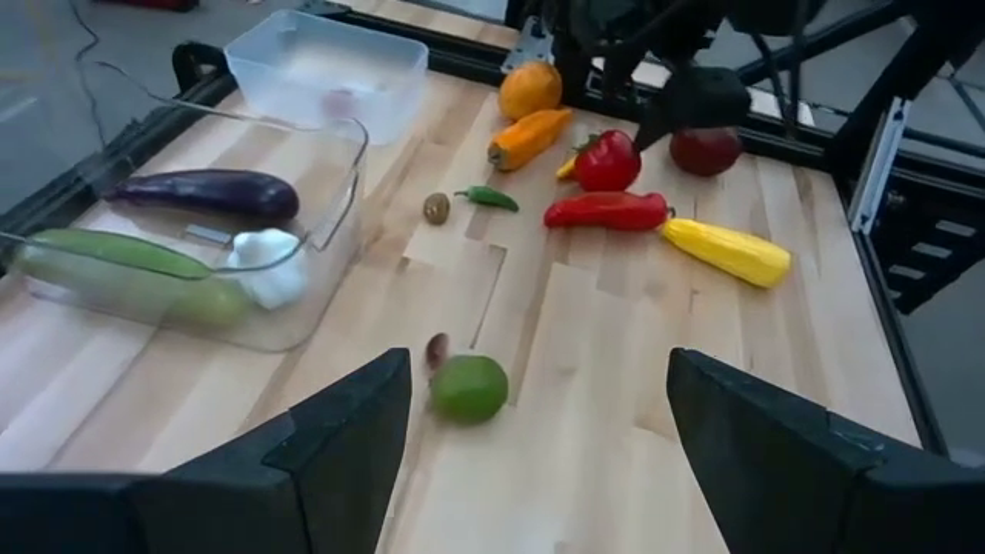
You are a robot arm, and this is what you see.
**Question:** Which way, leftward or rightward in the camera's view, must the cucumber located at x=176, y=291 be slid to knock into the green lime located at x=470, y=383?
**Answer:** rightward

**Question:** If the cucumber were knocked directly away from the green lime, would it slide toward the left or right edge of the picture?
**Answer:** left

